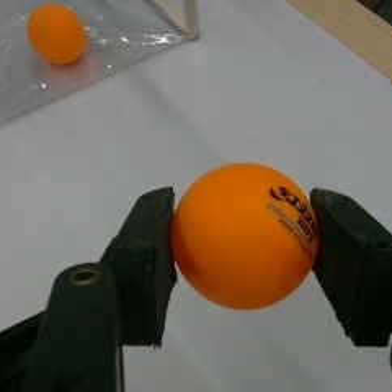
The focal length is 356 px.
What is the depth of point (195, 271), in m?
0.079
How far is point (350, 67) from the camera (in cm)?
30.0
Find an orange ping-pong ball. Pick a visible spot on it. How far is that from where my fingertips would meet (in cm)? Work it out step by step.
Where the fingertips would meet: pixel (241, 216), depth ≈ 11.2 cm
Orange ping-pong ball: pixel (243, 236), depth ≈ 7.0 cm
Ahead = object depth − fingertip depth = 7.0 − 11.2 = -4.2 cm
Right of the fingertips ≈ -0.3 cm
Down from the fingertips ≈ 0.1 cm
Distance = √(ahead² + right² + down²) = √((-4.2)² + (-0.3)² + 0.1²) = 4.2 cm
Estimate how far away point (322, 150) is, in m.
0.254
